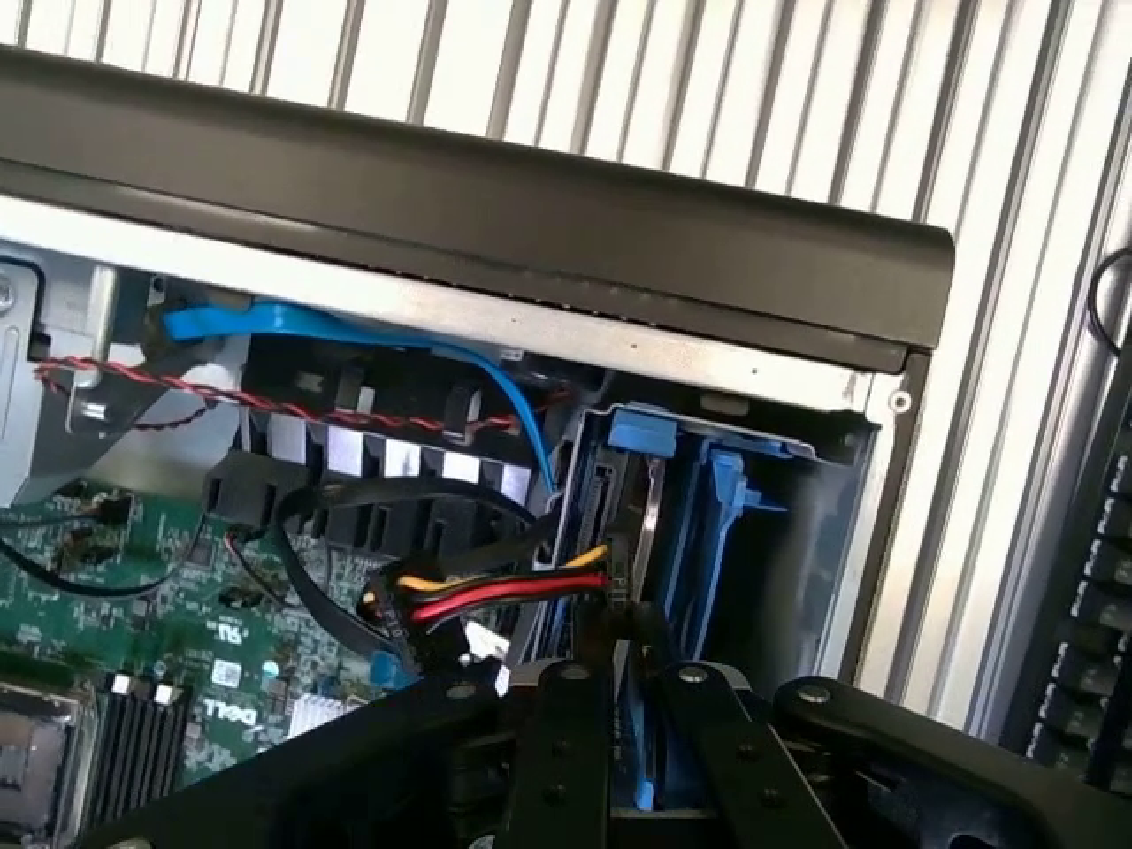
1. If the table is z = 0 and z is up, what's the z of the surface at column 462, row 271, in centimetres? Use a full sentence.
Relative to the table, the height of the surface at column 462, row 271 is 17.4 cm.
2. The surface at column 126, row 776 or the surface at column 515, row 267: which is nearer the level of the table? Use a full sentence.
The one that's lower is the surface at column 126, row 776.
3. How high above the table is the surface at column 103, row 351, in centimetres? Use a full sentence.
The surface at column 103, row 351 is 16.7 cm above the table.
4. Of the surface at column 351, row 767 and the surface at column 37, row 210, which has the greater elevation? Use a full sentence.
The one that's higher is the surface at column 351, row 767.
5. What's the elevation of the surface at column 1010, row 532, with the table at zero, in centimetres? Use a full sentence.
Measured up from the table, the surface at column 1010, row 532 is at 0.0 cm.
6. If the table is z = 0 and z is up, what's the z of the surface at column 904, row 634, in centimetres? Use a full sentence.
The surface at column 904, row 634 is 0.0 cm above the table.
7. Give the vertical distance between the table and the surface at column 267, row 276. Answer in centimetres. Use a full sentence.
Measured up from the table, the surface at column 267, row 276 is at 17.4 cm.
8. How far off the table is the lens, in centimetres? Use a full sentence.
The camera is 33.5 cm above the table.
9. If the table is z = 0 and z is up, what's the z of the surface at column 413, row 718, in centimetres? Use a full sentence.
Measured up from the table, the surface at column 413, row 718 is at 24.5 cm.
